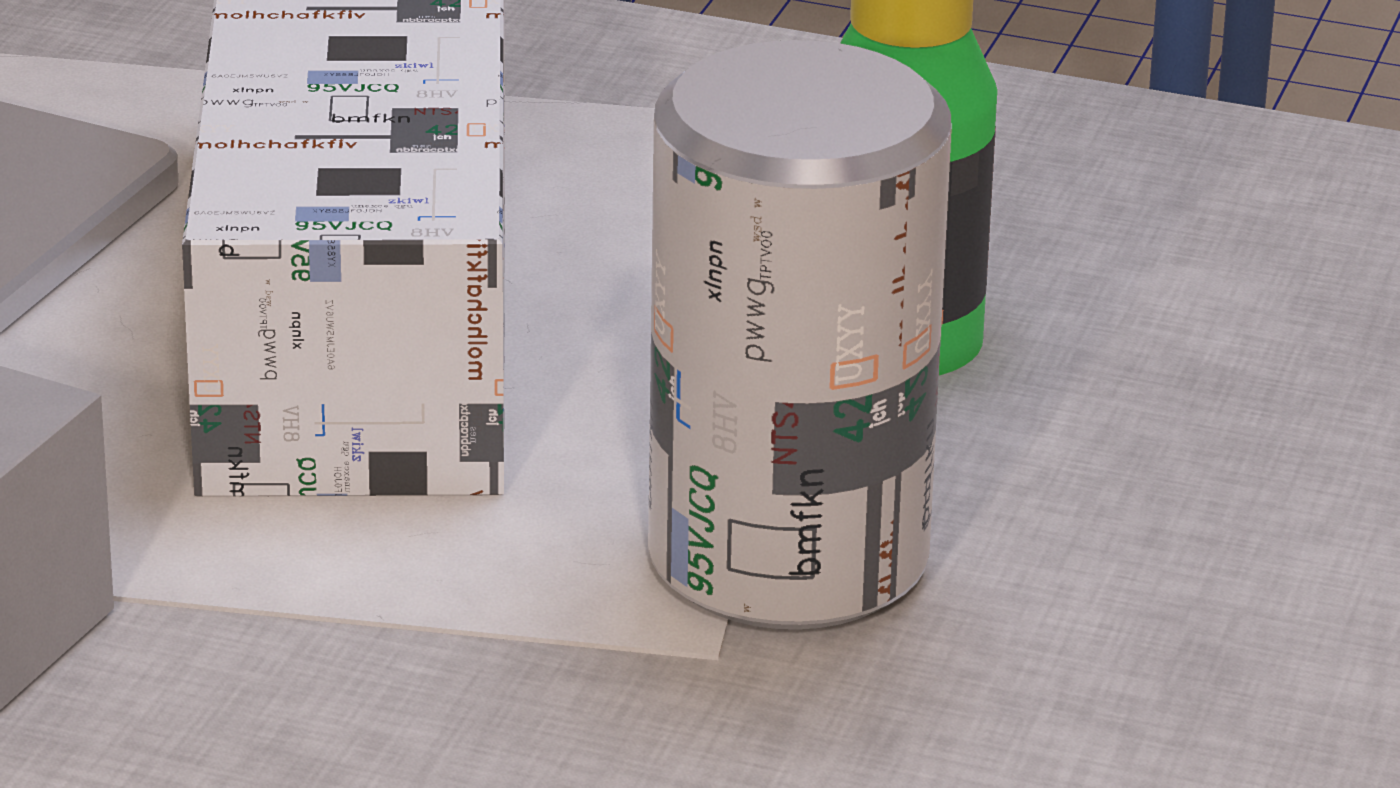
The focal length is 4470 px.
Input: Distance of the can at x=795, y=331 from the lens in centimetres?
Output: 98.1 centimetres.
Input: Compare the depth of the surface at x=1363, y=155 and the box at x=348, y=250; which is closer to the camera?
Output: The box at x=348, y=250.
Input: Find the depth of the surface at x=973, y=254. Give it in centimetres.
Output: 111.8 centimetres.
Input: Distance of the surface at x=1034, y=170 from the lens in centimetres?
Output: 122.5 centimetres.
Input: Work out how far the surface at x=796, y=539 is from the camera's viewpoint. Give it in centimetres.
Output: 100.9 centimetres.
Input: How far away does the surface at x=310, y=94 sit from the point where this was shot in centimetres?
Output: 110.0 centimetres.
